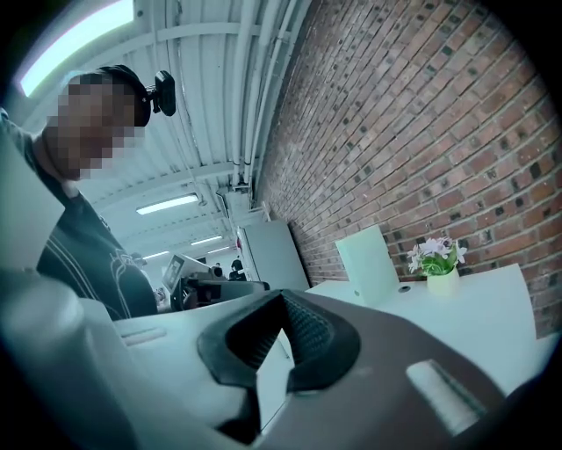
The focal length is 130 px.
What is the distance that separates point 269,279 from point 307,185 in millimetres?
985

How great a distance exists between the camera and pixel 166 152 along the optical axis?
1456 millimetres

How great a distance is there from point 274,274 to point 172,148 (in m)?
2.217

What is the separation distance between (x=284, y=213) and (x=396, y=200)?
1315 millimetres

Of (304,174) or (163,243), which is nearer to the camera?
(304,174)

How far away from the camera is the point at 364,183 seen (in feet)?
2.041

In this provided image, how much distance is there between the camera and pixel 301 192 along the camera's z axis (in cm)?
121.9

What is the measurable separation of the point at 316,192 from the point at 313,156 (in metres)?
0.282

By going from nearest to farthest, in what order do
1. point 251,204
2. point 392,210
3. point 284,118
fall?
point 392,210 → point 284,118 → point 251,204

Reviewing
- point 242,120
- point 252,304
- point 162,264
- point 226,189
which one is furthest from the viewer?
point 162,264

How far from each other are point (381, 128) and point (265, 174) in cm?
177.1

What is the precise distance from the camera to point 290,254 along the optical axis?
1.450 meters

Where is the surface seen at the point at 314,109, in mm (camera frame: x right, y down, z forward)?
(241, -814, 749)

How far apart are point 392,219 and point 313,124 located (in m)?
0.810

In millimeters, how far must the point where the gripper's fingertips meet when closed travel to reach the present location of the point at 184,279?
152

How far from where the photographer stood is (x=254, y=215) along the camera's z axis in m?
2.161

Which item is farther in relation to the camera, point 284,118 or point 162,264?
point 162,264

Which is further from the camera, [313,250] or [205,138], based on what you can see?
[205,138]

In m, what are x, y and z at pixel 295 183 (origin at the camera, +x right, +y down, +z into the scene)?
(0.148, -0.413, 1.279)

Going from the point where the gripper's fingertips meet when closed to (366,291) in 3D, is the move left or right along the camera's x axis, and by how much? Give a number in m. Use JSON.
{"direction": "right", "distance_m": 0.371}

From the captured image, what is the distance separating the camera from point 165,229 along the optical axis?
3.269 meters

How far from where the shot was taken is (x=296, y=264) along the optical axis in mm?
1434

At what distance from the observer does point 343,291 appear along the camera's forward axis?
756 mm

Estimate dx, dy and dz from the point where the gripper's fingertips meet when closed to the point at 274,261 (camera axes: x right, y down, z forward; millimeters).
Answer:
(-58, 332, 1265)

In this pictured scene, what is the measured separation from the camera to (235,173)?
80.01 inches

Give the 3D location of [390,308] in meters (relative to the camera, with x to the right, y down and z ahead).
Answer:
(0.426, 0.323, 0.378)

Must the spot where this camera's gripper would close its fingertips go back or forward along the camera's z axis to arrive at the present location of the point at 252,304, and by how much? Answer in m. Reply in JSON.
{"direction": "back", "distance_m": 0.020}
